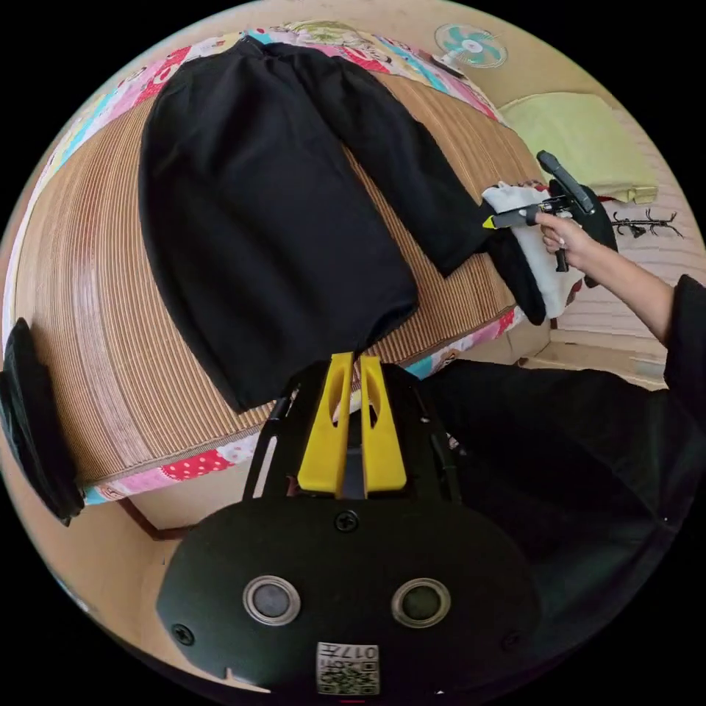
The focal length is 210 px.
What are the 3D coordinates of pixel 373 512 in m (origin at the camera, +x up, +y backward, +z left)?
(-0.042, -0.048, -0.005)

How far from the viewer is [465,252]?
0.838 ft

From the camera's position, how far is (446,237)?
0.805 ft

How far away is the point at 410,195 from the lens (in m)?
0.22

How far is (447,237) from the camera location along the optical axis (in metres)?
0.25

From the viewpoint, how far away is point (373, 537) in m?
0.04

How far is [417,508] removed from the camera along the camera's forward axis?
0.05m

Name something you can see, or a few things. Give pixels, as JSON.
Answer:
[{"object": "small fan", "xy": [471, 45]}, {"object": "bed", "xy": [88, 309]}, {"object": "yellow-green cushion", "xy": [581, 140]}]

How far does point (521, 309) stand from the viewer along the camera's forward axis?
33.8cm

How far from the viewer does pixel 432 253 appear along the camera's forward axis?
0.26m
